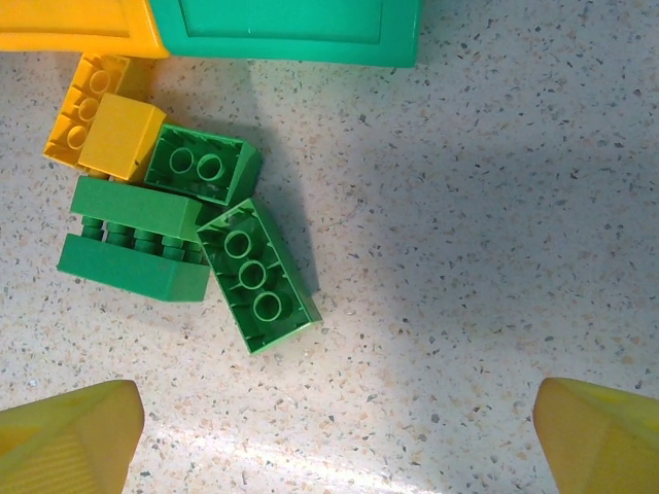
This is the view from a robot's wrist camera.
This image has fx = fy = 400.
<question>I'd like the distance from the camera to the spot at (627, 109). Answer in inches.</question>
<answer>The camera is 6.8in from the spot at (627, 109).</answer>
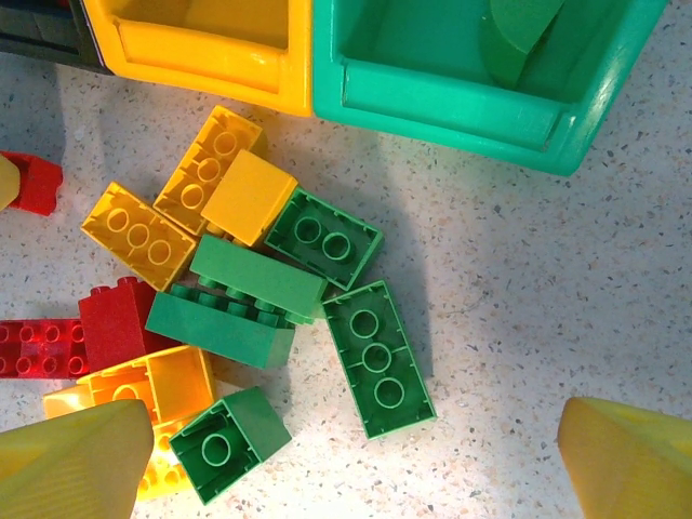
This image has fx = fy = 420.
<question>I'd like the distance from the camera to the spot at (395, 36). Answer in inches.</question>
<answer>The camera is 8.9in from the spot at (395, 36).</answer>
